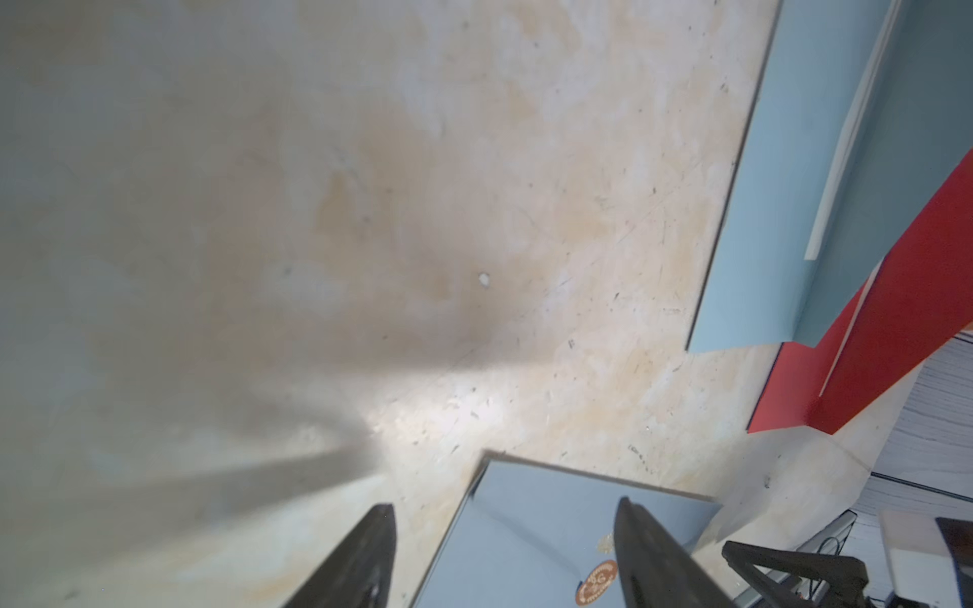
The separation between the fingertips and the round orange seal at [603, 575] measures 15 centimeters.
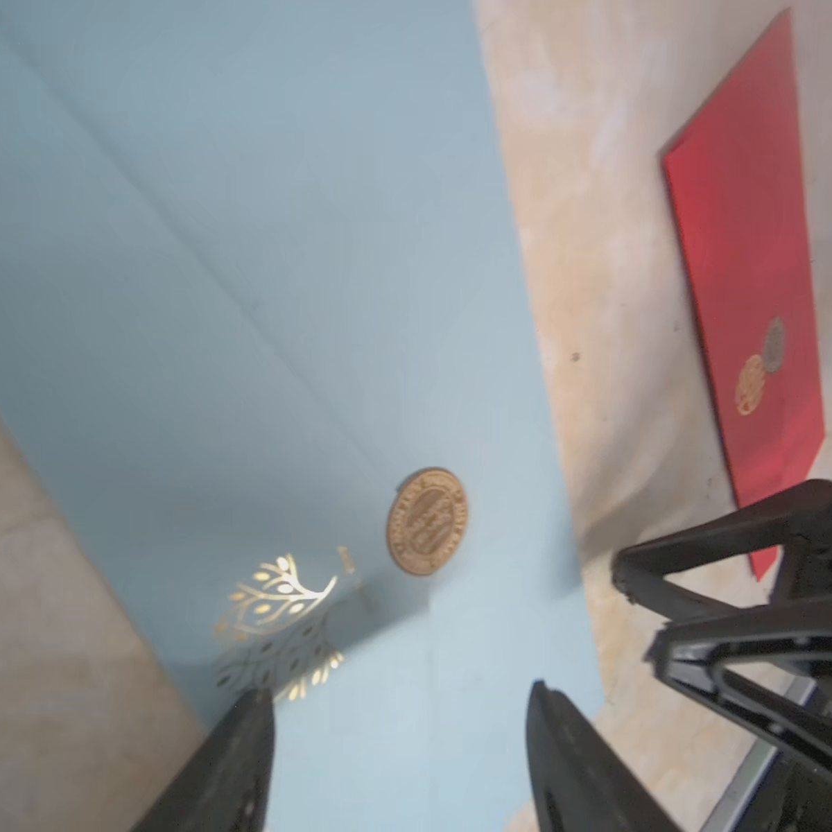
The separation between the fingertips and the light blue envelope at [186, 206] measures 9 centimeters.
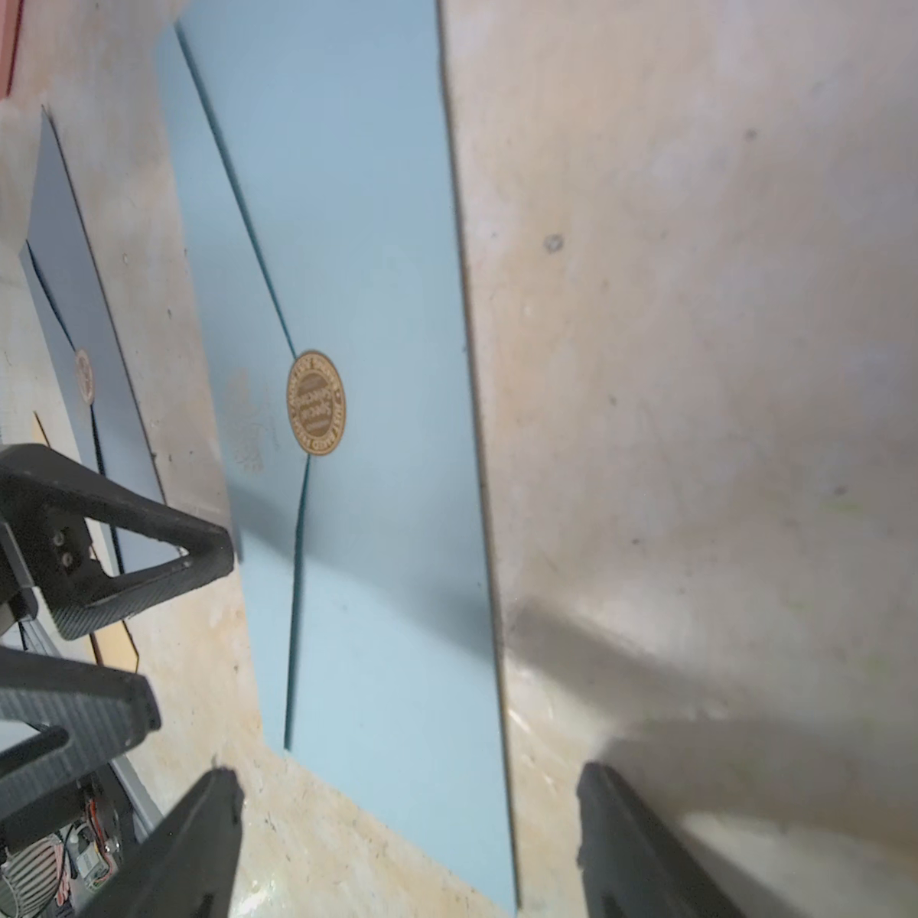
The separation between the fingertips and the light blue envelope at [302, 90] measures 14 centimeters.
